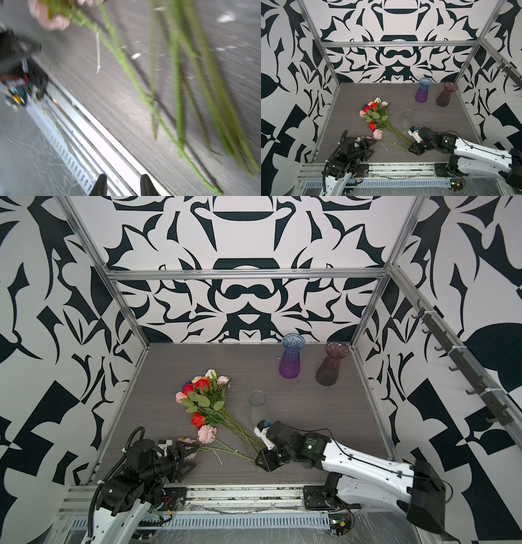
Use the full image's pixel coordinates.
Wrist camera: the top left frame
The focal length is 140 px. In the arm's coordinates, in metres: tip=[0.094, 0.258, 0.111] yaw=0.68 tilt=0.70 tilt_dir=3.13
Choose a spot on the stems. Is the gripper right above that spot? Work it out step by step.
Stems: pixel (176, 85)
Spot straight below the gripper: (165, 140)
Error right in the picture ≈ 0.014 m
Error up in the picture ≈ 0.066 m
Picture right, in the arm's axes = (cos(yaw), sin(yaw)) = (cos(0.68), sin(0.68)) = (0.778, 0.629)
Picture up, in the arm's axes = (-sin(yaw), cos(yaw)) = (-0.629, 0.778)
Move = error right · picture right + error up · picture up = 0.014 · (0.778, 0.629) + 0.066 · (-0.629, 0.778) = (-0.031, 0.060) m
Target = tip + move = (0.094, 0.258) + (-0.031, 0.060) = (0.063, 0.318) m
Length of the move = √((-0.031)² + 0.060²) = 0.068 m
Lined up (within 0.02 m)? 0.068 ≥ 0.02, so no
